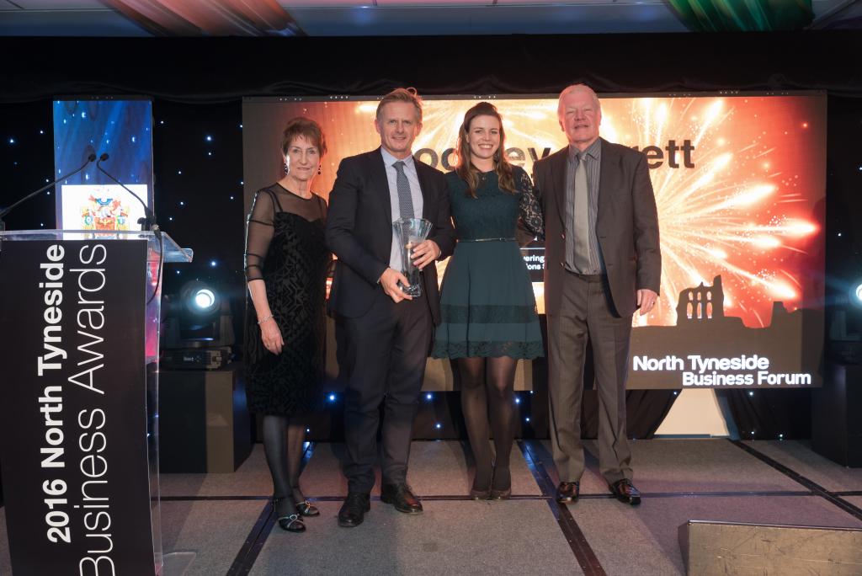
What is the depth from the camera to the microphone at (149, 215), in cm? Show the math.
Edges: (100, 155), (156, 233)
Actual size across the view ≈ 32.5 cm
Size in the image = √((156 - 100)² + (233 - 155)²) = 96 px
Focal length ≈ 710 px
Depth = focal length · actual size / size in the image = 710 · 32.5 / 96 = 240.4 cm
